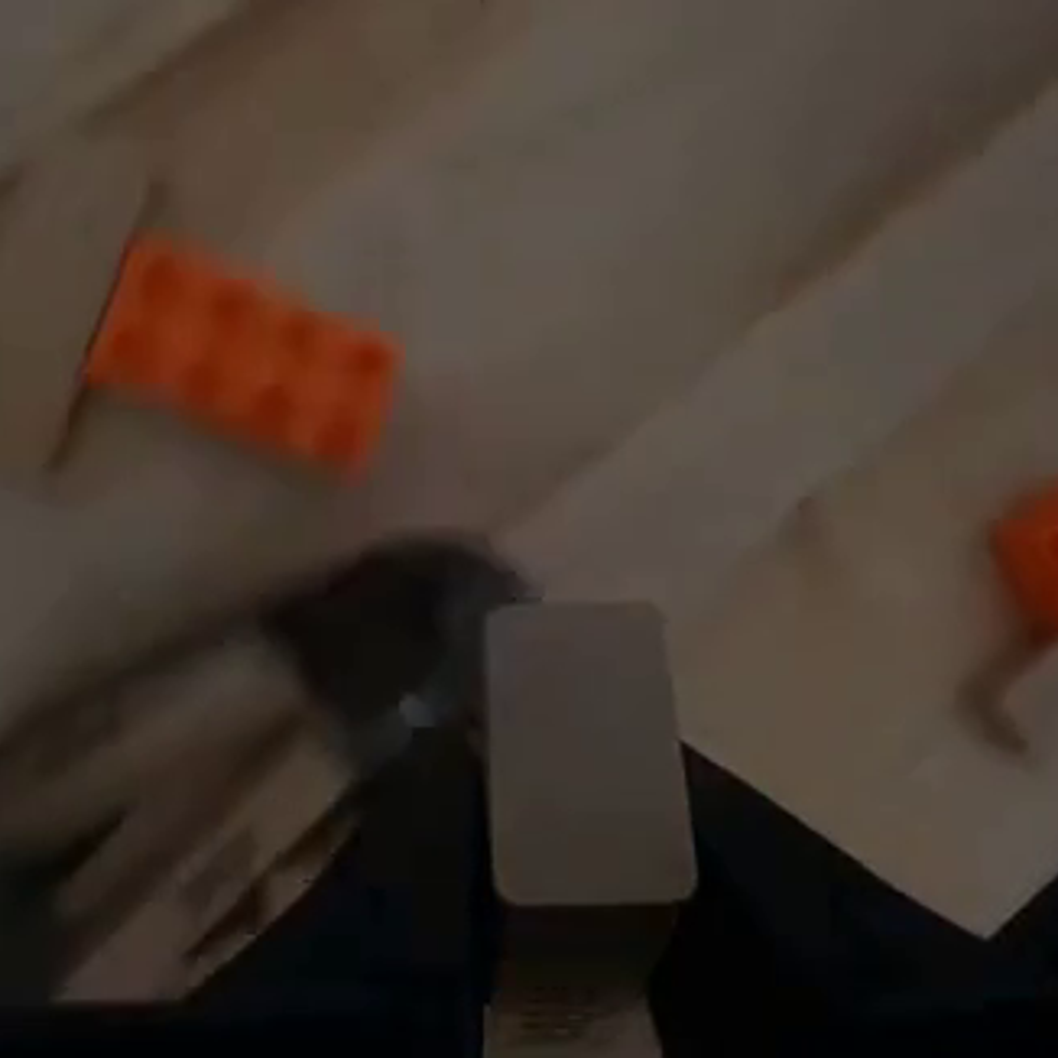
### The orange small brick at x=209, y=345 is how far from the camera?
23.1 cm.

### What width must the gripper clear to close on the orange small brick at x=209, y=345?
I'd say 3.3 cm.

